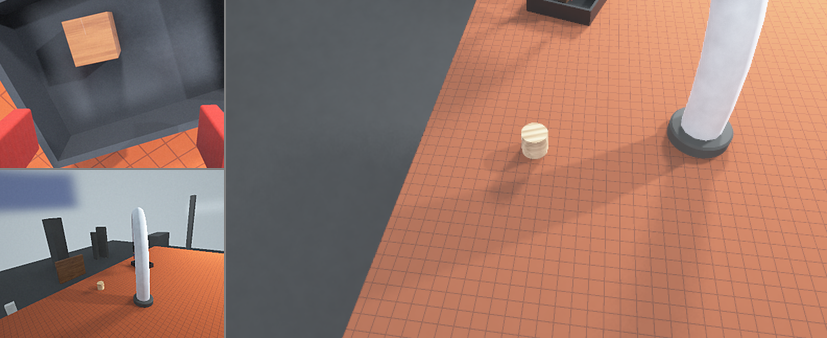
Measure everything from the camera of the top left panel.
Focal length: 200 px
The Euclidean distance from the gripper fingertips to the block located at x=92, y=38 is 0.049 meters.
